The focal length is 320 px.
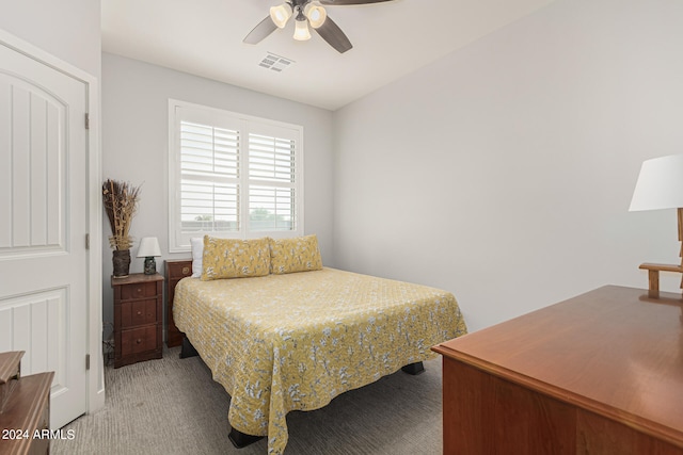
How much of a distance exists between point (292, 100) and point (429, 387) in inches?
146

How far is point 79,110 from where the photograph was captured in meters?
1.95

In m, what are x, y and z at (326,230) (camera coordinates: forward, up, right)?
(4.63, -0.05, -0.23)

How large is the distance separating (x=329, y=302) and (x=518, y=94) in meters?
2.28

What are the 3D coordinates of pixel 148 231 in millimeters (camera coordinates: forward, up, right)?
(3207, -43, -1959)

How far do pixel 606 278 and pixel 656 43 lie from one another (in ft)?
4.97

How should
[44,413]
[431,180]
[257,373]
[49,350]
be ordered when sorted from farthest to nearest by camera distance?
[431,180]
[49,350]
[257,373]
[44,413]

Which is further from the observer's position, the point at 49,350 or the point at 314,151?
the point at 314,151

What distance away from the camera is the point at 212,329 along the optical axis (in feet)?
6.87

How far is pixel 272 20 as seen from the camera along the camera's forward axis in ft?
7.32

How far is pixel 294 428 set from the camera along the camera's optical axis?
1.87 meters

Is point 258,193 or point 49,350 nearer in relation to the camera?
point 49,350

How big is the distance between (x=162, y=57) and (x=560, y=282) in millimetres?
4061

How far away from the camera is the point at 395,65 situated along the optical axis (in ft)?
10.9

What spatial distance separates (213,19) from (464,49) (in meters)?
2.22

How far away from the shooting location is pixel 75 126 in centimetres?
192

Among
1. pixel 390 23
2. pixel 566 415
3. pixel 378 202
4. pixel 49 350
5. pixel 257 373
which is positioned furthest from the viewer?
pixel 378 202

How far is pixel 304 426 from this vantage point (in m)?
1.89

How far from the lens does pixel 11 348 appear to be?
5.29ft

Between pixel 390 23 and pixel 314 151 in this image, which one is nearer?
pixel 390 23

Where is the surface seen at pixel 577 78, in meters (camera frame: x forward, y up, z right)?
(2.27, 1.08, 1.70)

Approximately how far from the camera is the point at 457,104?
305 centimetres

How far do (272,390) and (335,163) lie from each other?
3.61 meters
